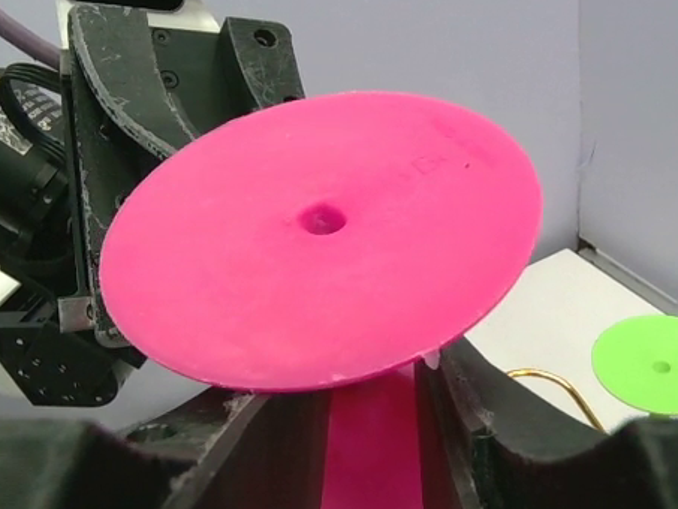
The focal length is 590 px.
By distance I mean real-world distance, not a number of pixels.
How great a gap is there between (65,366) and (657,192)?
0.765m

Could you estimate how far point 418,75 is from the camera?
0.746 m

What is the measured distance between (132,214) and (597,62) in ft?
2.708

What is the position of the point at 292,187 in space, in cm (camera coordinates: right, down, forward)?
(-0.9, -1.3, 11.4)

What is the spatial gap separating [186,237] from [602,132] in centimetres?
85.8

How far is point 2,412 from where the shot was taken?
27.85 inches

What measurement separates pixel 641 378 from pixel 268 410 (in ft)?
0.924

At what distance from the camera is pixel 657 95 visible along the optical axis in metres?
0.710

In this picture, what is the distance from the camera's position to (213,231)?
108 millimetres

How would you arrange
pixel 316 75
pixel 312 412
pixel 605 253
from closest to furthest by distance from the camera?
pixel 312 412, pixel 316 75, pixel 605 253

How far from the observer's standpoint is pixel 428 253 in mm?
98

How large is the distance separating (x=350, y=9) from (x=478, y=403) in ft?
2.176

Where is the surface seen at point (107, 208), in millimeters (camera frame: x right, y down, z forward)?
(-64, -13, 167)

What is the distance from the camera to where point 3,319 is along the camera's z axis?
29.3 cm

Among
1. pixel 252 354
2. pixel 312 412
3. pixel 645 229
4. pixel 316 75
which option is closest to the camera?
pixel 252 354

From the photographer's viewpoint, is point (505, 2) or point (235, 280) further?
point (505, 2)

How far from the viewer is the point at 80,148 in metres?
0.170

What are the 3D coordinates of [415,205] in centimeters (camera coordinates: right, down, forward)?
(1.4, -0.9, 10.6)

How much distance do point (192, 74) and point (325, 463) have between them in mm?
130

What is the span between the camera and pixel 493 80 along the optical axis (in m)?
0.788

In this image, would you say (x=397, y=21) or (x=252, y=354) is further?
(x=397, y=21)

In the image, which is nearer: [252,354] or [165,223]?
[252,354]

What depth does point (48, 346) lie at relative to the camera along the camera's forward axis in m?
0.286
